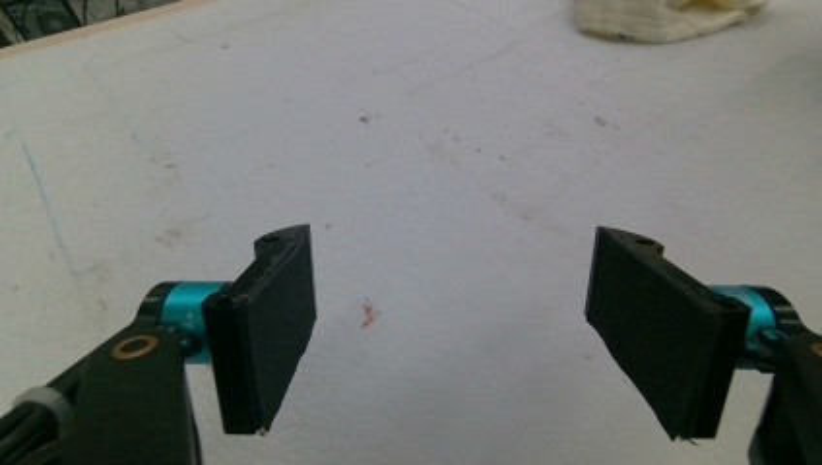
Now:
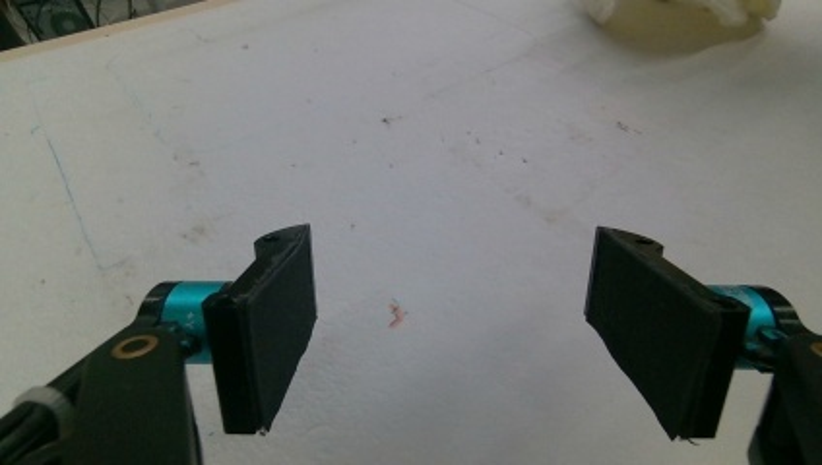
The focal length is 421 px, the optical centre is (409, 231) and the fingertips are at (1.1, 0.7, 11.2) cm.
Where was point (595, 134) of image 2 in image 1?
[573, 130]
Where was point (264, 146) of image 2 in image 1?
[242, 147]
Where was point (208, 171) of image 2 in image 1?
[185, 173]
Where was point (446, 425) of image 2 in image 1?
[417, 425]
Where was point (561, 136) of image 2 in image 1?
[539, 132]
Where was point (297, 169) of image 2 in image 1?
[274, 170]
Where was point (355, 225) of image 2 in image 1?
[331, 226]
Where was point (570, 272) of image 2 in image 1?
[545, 269]
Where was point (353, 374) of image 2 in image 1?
[324, 376]
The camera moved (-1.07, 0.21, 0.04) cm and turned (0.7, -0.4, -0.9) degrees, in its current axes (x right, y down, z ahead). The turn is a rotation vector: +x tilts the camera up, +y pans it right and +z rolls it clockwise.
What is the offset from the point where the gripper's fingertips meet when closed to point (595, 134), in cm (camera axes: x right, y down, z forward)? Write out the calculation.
In image 1: (573, 130)
Lens distortion: small
With the camera's turn undone = (573, 130) rotated by (-0.7, 0.4, 0.9) degrees = (577, 138)
Parallax in x = 577 − 595 = -18 px
Pixels from centre = 577 − 409 = 168 px
Depth = (focal length × move right − pixels from centre × move ahead) ÷ parallax = (421 × (-1.07) − 168 × 0.04) ÷ (-18) = (-450.47 − 6.72) ÷ (-18) = -457.19 ÷ (-18) = 25.4 cm
Right of the camera = (x − centre x) × depth ÷ focal length = (595 − 409) × 25.4 ÷ 421 = 11.2 cm
Down from the camera = (y − centre y) × depth ÷ focal length = (134 − 231) × 25.4 ÷ 421 = -5.9 cm
From the fingertips = (right, down, depth) − fingertips = (11.2, -5.9, 25.4) − (1.1, 0.7, 11.2) = (10.1, -6.6, 14.2) cm
Between the fingers? no
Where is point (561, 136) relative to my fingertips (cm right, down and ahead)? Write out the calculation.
In image 1: (539, 132)
Lens distortion: small
With the camera's turn undone = (539, 132) rotated by (-0.7, 0.4, 0.9) degrees = (543, 139)
Parallax in x = 543 − 561 = -18 px
Pixels from centre = 543 − 409 = 134 px
Depth = (focal length × move right − pixels from centre × move ahead) ÷ parallax = (421 × (-1.07) − 134 × 0.04) ÷ (-18) = (-450.47 − 5.36) ÷ (-18) = -455.83 ÷ (-18) = 25.3 cm
Right of the camera = (x − centre x) × depth ÷ focal length = (561 − 409) × 25.3 ÷ 421 = 9.1 cm
Down from the camera = (y − centre y) × depth ÷ focal length = (136 − 231) × 25.3 ÷ 421 = -5.7 cm
From the fingertips = (right, down, depth) − fingertips = (9.1, -5.7, 25.3) − (1.1, 0.7, 11.2) = (8.0, -6.4, 14.1) cm
Between the fingers? no
